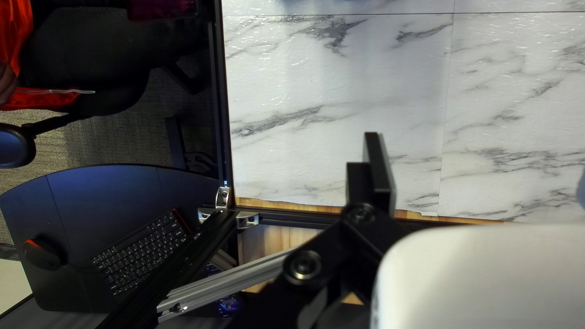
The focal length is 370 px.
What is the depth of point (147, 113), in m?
1.53
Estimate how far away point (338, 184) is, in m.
0.55
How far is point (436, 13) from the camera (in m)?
0.47
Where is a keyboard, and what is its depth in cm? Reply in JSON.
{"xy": [125, 262], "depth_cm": 88.2}
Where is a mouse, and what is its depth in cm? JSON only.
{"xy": [41, 255], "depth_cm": 92.3}
